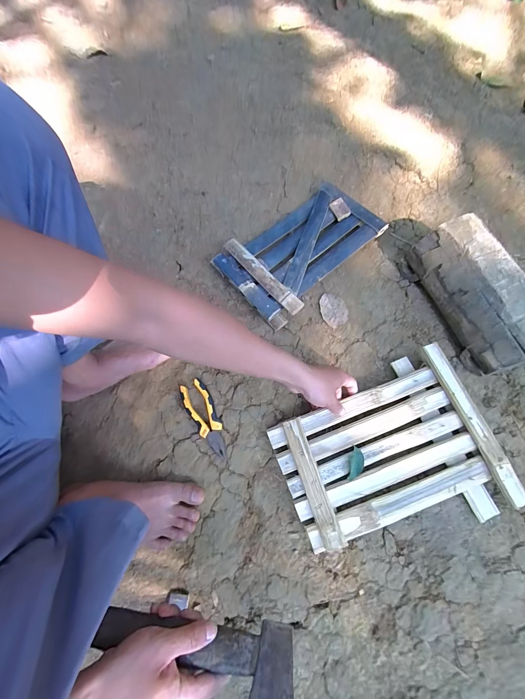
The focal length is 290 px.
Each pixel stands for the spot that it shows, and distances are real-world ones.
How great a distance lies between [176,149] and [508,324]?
91.4cm

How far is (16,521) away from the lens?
0.277m

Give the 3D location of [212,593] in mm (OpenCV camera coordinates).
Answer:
(-80, 393, 459)

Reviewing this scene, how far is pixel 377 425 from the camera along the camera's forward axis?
19.74 inches

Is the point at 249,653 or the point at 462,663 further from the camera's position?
the point at 462,663

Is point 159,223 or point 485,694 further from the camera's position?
point 159,223

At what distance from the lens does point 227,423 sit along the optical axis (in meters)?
0.523

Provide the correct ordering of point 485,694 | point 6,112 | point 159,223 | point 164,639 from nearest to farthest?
point 6,112 → point 164,639 → point 485,694 → point 159,223

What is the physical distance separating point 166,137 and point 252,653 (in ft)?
3.668

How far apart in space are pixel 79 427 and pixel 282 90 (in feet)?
3.491

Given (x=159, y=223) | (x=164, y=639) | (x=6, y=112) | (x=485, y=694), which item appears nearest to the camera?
(x=6, y=112)

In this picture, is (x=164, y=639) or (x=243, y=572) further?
(x=243, y=572)

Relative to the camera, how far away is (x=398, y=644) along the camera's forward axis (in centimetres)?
43.5

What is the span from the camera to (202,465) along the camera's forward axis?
512 mm

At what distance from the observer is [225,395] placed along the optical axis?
0.548 metres

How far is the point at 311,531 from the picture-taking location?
456 mm

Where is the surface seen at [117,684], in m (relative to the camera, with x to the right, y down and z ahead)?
(-0.143, 0.330, 0.281)

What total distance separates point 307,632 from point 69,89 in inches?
65.67

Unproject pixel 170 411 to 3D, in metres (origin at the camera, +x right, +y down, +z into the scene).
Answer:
(-0.175, 0.118, 0.545)

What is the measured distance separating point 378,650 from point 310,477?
0.270m

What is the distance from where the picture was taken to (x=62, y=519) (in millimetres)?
372

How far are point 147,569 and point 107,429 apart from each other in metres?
0.248

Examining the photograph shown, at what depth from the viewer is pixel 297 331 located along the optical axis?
0.599 metres
